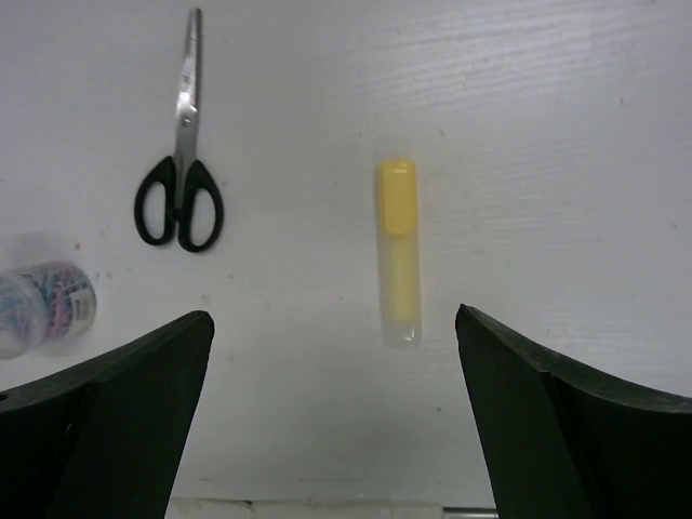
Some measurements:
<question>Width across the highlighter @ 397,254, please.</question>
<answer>1.0 inches</answer>
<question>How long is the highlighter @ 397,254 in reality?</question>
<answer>4.7 inches</answer>
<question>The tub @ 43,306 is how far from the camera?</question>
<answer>11.1 inches</answer>
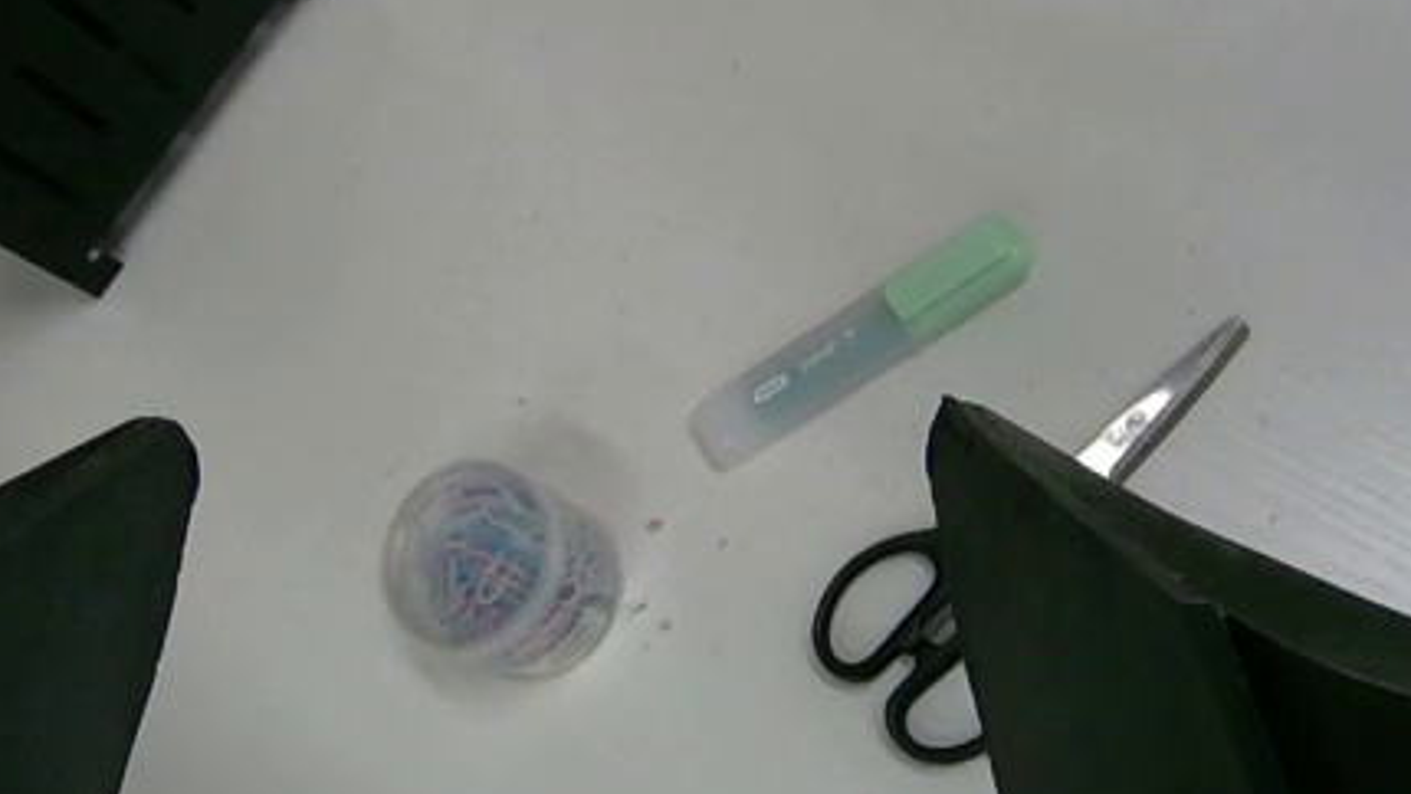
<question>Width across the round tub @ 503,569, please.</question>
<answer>3.0 inches</answer>
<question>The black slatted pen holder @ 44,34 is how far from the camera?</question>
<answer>19.5 inches</answer>
